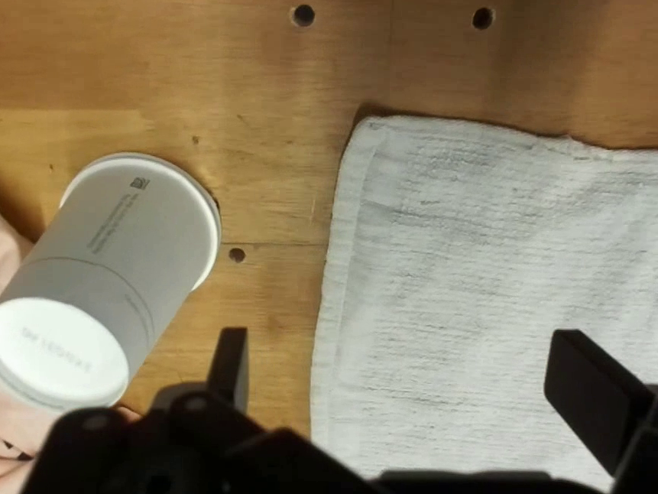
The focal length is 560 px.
Question: Seen from the wrist camera, is moving the white cup toward the white towel near (514, 235) a move to the right or to the left?
Answer: Right.

Question: Is the measured width of the white cup below 3 cm? Write 1 for yes and 0 for no.
Answer: 0

